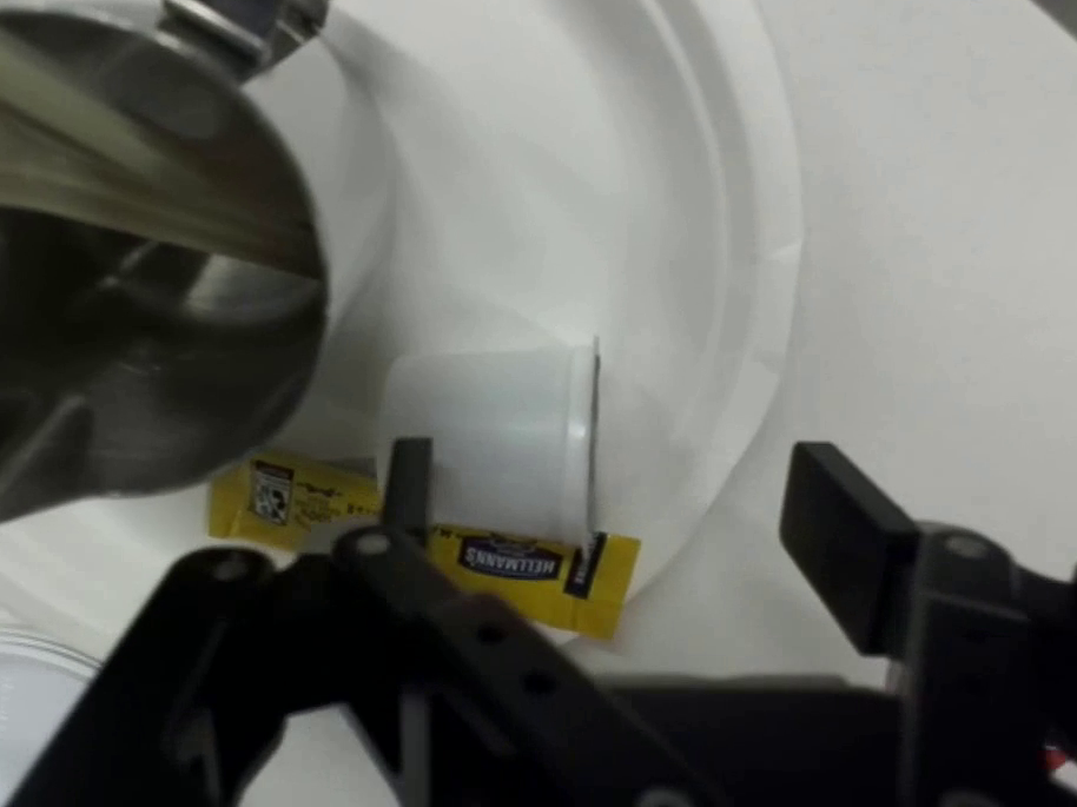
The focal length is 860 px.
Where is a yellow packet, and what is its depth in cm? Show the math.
Position in the image: (283, 493)
Endpoints: (285, 550), (302, 458)
Span in pixels = sqrt((302 - 285)^2 + (550 - 458)^2) = 94 px
Actual span: about 2.3 cm
Depth = focal length * actual span / span in pixels = 860 * 2.3 / 94 = 21.0 cm
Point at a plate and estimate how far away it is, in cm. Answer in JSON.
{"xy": [570, 78], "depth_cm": 18.8}
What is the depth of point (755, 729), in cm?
8.9
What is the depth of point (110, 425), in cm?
14.2
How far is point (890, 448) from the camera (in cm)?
22.3
